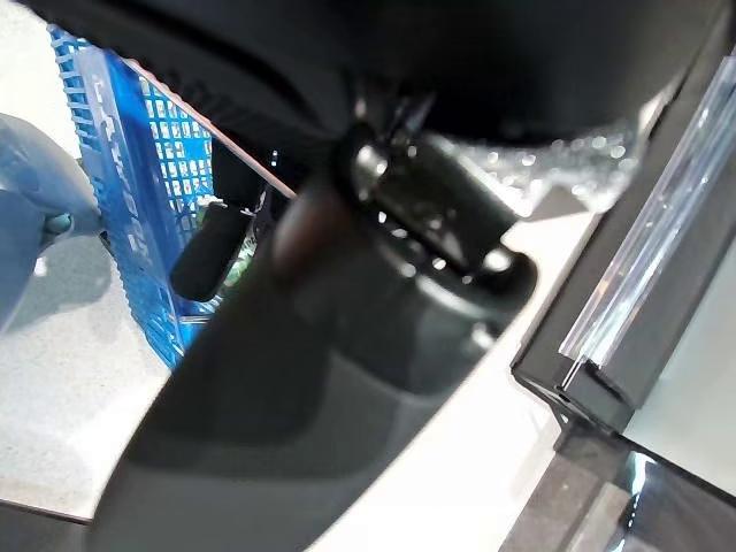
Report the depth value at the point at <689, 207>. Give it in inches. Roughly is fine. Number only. 28
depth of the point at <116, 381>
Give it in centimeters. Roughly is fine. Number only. 47
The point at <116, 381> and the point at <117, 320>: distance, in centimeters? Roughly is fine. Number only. 9
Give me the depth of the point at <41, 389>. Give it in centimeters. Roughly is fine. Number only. 44
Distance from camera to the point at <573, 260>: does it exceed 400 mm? Yes
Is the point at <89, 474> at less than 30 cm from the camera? No
